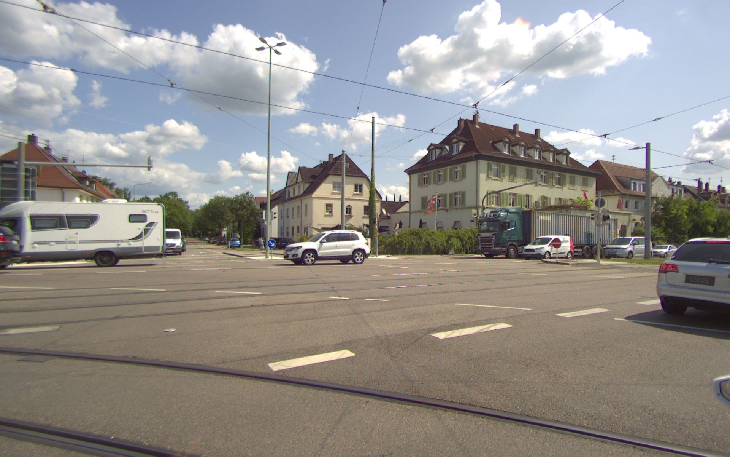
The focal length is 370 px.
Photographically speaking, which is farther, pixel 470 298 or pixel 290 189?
pixel 290 189

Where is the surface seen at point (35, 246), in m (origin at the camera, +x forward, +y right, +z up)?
(12.48, -11.08, -0.48)

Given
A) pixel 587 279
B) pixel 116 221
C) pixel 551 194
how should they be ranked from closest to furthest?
pixel 587 279
pixel 116 221
pixel 551 194

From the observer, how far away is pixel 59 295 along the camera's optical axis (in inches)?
313

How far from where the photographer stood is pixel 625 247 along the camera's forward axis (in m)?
30.8

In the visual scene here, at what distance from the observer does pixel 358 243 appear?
18883 mm

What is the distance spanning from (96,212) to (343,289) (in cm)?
1360

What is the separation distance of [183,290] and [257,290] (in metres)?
1.67

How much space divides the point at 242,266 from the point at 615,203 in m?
49.9

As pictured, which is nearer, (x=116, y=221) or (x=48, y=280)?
(x=48, y=280)

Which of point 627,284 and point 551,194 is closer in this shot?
point 627,284

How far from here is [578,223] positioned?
32677 mm

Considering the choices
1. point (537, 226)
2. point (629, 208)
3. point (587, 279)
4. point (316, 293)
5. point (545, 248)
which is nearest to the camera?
point (316, 293)

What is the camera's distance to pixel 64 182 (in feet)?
127

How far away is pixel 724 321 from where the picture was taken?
6.04 meters

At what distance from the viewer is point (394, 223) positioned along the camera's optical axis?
57033 mm

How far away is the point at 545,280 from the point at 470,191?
3079cm

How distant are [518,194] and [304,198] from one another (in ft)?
93.3

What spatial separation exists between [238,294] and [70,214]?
1271 cm

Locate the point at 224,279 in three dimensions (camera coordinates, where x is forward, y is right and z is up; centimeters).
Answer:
(1087, -416, -134)

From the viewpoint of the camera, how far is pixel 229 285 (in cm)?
988

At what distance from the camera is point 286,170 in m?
63.5

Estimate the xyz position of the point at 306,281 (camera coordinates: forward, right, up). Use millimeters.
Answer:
(10631, -1748, -1367)
